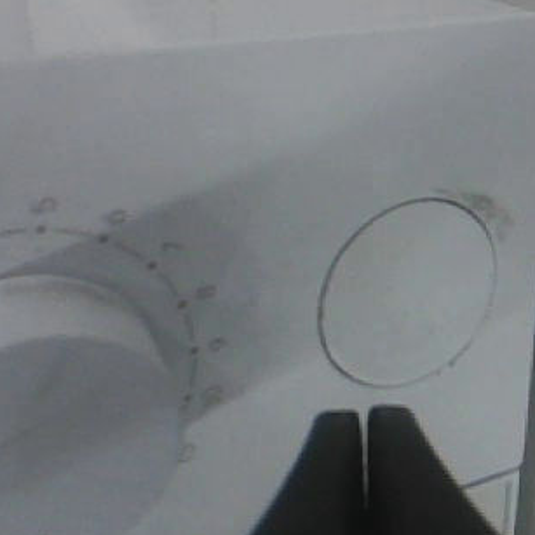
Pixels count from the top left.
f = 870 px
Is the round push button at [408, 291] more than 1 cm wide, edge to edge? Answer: Yes
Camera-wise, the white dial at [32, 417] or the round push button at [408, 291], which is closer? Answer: Weighing the white dial at [32, 417] against the round push button at [408, 291] for camera distance, the nearer is the white dial.
